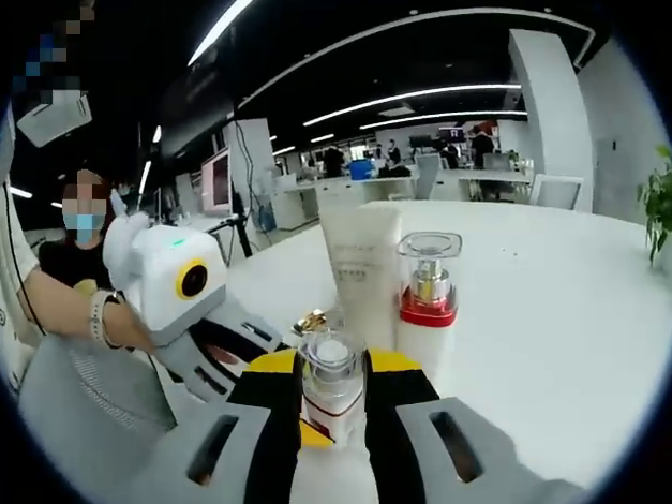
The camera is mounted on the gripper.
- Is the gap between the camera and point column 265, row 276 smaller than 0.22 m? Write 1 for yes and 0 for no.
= 0
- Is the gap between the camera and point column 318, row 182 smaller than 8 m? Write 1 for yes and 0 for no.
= 1
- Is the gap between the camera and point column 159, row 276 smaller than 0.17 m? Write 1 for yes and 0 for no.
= 1
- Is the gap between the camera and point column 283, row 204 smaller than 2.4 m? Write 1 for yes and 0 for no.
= 0
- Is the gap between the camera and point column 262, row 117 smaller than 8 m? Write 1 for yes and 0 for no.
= 1
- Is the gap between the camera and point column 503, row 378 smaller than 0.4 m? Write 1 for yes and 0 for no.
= 1
